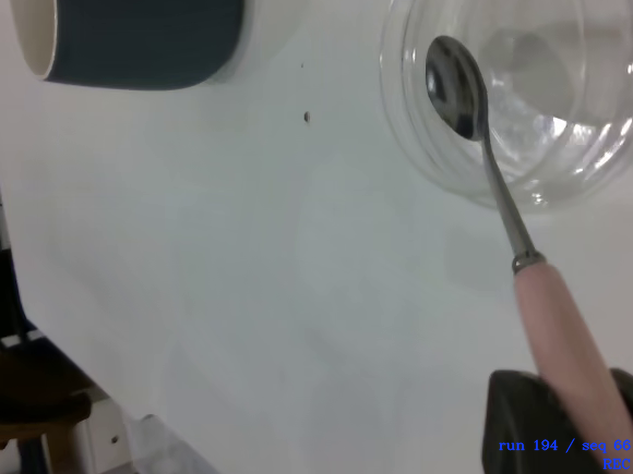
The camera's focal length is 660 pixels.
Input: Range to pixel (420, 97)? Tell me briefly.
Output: Looks like 23.9 centimeters.
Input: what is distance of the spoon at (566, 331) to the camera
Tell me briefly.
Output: About 11.9 centimeters.
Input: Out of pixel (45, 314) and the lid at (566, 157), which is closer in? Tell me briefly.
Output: The lid at (566, 157) is closest.
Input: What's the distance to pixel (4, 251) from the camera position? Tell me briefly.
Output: Maybe 126.0 centimeters.
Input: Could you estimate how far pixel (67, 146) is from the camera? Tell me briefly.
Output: I'd say 57.6 centimeters.
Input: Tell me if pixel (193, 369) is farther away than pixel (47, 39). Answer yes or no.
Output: Yes.
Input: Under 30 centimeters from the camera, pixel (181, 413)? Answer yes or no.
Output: No.
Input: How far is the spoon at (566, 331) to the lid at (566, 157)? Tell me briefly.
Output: ~9.4 centimeters
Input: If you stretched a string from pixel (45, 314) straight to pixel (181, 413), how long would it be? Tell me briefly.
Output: 36.2 centimeters
